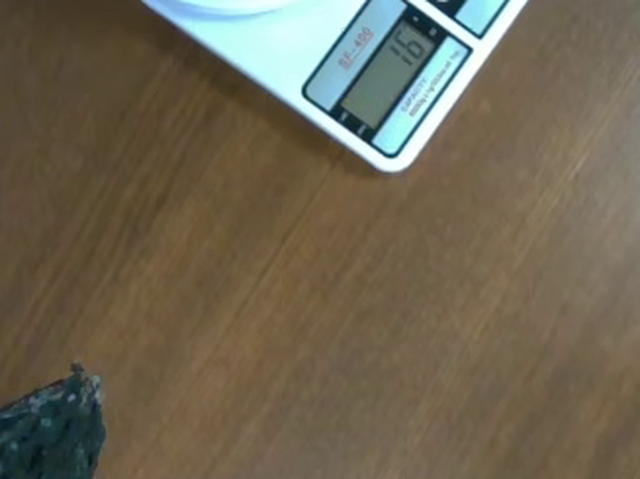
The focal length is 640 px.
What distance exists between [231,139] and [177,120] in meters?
0.030

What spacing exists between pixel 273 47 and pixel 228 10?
0.026m

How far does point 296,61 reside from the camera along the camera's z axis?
0.301m

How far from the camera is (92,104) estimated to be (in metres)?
0.339

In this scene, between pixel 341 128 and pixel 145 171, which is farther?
pixel 145 171

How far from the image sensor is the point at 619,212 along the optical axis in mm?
300

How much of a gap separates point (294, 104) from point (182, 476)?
0.612 ft

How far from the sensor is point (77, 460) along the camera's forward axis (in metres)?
0.096

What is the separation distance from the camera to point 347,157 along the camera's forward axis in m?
0.320

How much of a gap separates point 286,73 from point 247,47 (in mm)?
22

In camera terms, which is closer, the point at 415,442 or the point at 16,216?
the point at 415,442

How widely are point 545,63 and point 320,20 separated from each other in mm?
116

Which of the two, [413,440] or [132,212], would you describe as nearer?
[413,440]

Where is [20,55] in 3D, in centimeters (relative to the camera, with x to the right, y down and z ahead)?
(-15.3, -9.6, 34.5)

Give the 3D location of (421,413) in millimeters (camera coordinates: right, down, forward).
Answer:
(50, 84, 311)

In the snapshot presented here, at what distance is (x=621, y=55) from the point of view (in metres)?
0.302

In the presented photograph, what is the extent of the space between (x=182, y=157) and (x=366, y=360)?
5.40 inches

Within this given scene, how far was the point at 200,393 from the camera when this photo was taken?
32.5 cm

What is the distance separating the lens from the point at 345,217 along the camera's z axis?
1.046 feet

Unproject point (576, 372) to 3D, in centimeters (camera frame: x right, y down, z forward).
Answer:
(12.5, 6.5, 30.1)

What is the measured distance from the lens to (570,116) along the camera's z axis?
1.001ft
